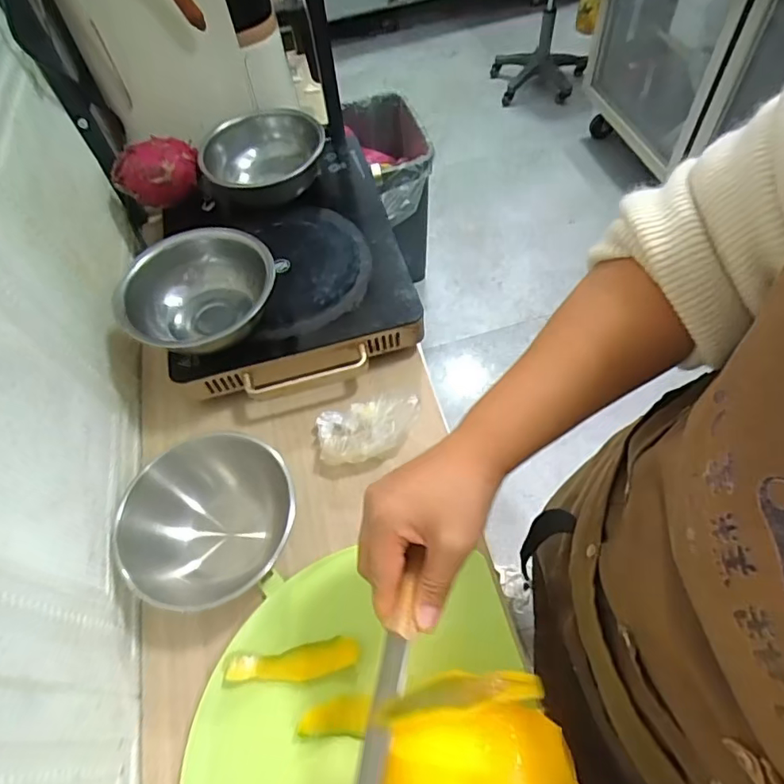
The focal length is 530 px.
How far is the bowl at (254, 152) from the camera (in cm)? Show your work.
Endpoints: (198, 156), (321, 156)
Actual size ≈ 16.3 cm
Apparent size = 321 − 198 = 123 px
Depth = focal length × actual size ÷ apparent size = 530 × 16.3 ÷ 123 = 70.2 cm
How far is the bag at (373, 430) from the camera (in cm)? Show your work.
Endpoints: (315, 440), (418, 414)
Actual size ≈ 10.8 cm
Apparent size = √((418 − 315)² + (440 − 414)²) = 106 px
Depth = focal length × actual size ÷ apparent size = 530 × 10.8 ÷ 106 = 54.0 cm
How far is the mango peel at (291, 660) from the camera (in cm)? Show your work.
Endpoints: (223, 676), (359, 652)
Actual size ≈ 11.8 cm
Apparent size = √((359 − 223)² + (676 − 652)²) = 138 px
Depth = focal length × actual size ÷ apparent size = 530 × 11.8 ÷ 138 = 45.3 cm
